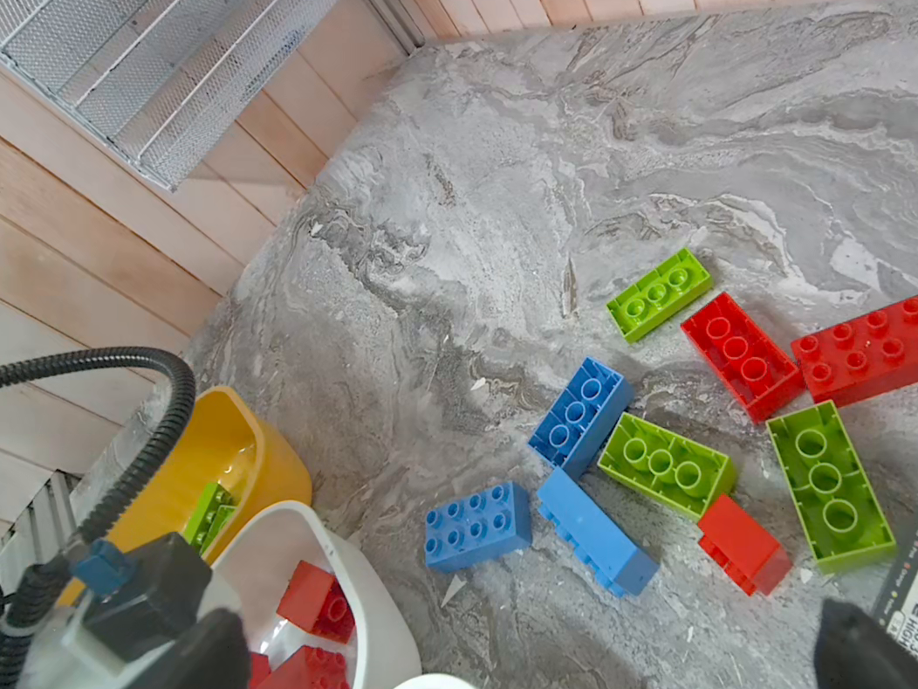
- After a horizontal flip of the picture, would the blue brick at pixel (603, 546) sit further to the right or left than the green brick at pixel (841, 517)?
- Right.
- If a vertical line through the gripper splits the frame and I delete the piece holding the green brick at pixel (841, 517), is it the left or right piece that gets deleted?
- Right.
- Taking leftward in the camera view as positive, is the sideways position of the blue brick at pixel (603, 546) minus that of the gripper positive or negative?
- Negative.
